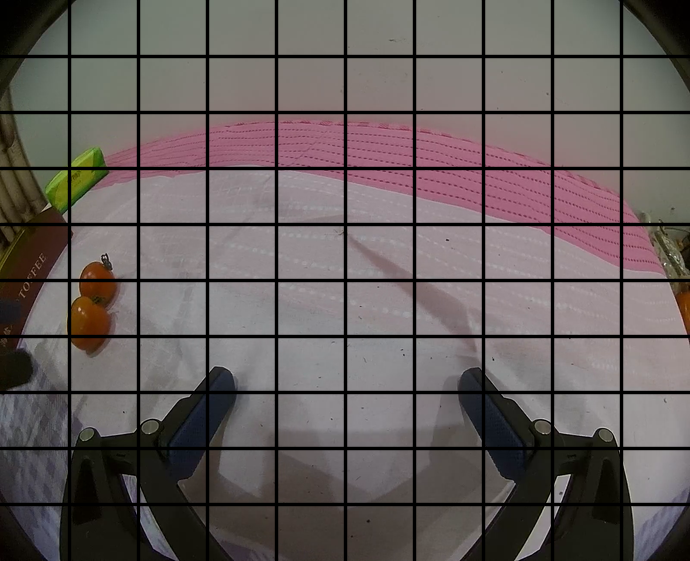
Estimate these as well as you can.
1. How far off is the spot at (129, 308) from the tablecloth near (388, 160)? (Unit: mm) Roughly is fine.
approximately 247 millimeters
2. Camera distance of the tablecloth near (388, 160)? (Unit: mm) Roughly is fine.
approximately 228 millimeters
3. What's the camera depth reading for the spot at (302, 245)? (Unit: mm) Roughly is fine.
approximately 154 millimeters
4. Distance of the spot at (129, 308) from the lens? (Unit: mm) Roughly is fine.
approximately 133 millimeters
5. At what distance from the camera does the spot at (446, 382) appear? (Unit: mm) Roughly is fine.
approximately 108 millimeters
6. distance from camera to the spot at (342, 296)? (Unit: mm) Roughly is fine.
approximately 134 millimeters
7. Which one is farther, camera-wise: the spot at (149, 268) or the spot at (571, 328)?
the spot at (149, 268)
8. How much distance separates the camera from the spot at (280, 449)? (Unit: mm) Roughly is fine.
approximately 92 millimeters
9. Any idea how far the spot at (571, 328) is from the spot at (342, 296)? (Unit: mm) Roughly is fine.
approximately 147 millimeters
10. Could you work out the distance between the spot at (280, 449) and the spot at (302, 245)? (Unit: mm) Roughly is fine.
approximately 110 millimeters
